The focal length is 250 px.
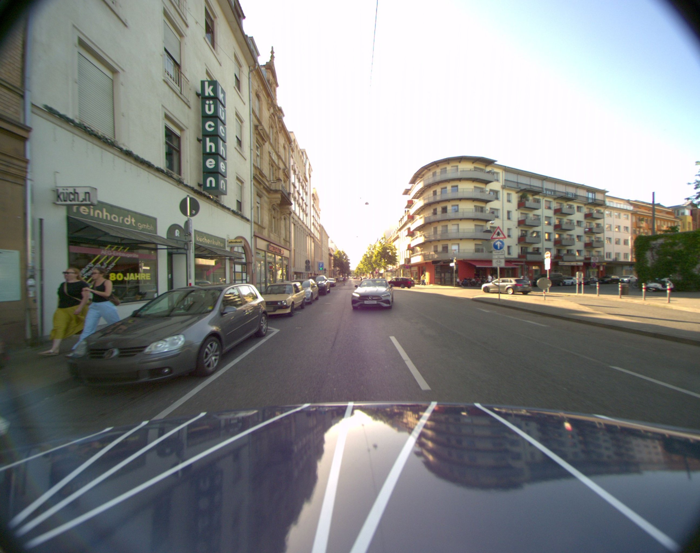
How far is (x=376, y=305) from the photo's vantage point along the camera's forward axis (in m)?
11.4

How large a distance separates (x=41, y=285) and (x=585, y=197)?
2706 inches

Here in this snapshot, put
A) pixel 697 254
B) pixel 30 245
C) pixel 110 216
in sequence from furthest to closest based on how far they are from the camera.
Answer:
pixel 697 254
pixel 110 216
pixel 30 245

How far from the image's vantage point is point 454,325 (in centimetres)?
765

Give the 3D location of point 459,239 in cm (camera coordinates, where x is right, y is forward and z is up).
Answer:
(1550, 3525, 568)

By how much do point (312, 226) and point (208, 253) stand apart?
3161 cm

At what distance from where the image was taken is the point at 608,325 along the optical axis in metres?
7.39

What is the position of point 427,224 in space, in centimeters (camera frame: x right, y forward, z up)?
(1194, 3860, 856)

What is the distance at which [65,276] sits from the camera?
230 inches

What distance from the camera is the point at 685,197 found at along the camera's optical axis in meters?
21.4

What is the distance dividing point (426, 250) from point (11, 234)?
1546 inches

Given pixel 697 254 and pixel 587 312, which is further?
pixel 697 254

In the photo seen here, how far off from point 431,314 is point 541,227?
44949 millimetres

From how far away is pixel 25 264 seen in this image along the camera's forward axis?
5.04 m

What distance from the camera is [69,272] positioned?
595 cm

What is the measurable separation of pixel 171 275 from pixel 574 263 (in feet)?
203

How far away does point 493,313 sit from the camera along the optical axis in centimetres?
1044

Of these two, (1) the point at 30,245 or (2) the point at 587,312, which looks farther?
(2) the point at 587,312

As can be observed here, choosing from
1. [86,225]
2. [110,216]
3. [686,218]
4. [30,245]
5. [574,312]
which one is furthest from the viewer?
[686,218]

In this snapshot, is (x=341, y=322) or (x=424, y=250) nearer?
(x=341, y=322)

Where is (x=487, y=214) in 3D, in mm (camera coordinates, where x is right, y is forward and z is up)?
(19190, 34738, 9100)

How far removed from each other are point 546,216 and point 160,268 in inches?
2129

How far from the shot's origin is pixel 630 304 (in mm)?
12803
